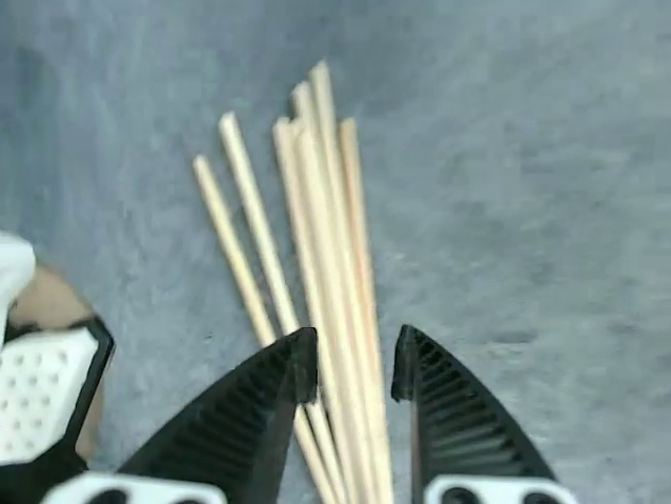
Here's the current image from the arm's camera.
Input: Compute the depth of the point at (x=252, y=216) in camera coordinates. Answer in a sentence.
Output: The z-distance from the camera to the point at (x=252, y=216) is 8.0 in.
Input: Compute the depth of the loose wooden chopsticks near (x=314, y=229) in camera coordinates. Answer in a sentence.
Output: The z-distance from the camera to the loose wooden chopsticks near (x=314, y=229) is 8.0 in.
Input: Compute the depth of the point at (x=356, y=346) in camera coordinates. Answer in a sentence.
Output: The z-distance from the camera to the point at (x=356, y=346) is 8.2 in.
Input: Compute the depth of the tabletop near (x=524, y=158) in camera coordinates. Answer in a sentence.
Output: The z-distance from the camera to the tabletop near (x=524, y=158) is 7.9 in.
